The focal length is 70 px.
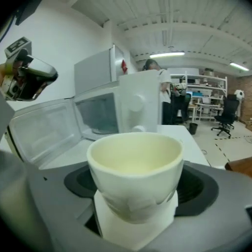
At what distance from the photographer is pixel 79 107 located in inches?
15.83

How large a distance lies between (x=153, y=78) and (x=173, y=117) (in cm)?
166.5

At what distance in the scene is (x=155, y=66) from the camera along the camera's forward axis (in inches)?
39.87

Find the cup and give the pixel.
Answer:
(135, 167)

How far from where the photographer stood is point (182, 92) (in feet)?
3.779

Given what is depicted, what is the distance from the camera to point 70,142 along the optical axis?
0.372m

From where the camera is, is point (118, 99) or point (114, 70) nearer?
point (118, 99)

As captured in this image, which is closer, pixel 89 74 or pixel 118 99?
pixel 118 99

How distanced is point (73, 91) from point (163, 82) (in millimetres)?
1302

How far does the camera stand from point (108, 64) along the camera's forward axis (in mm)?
596

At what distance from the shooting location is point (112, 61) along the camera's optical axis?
1.878 feet

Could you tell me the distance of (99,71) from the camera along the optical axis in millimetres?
645

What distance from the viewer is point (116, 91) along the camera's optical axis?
0.231 m

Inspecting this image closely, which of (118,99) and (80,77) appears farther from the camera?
(80,77)

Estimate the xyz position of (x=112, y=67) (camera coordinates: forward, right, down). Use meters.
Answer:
(0.593, -0.142, -0.540)

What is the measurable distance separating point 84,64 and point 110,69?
1.140 ft

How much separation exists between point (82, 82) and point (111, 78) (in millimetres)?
386

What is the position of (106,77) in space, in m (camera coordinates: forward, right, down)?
(0.647, -0.205, -0.471)
